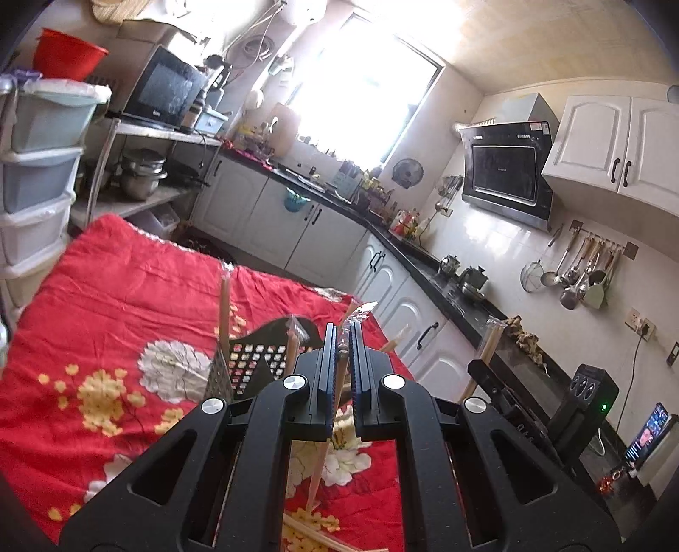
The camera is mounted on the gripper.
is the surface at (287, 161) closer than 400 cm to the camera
yes
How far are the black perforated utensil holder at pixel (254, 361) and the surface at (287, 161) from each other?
220.4 cm
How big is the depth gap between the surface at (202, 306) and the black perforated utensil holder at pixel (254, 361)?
13.9 cm
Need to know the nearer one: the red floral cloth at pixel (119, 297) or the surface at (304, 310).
the red floral cloth at pixel (119, 297)
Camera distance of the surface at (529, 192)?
111.2 cm
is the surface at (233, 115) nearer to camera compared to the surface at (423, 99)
yes
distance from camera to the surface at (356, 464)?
30.7 cm
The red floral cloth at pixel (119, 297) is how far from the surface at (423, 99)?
278.6 cm
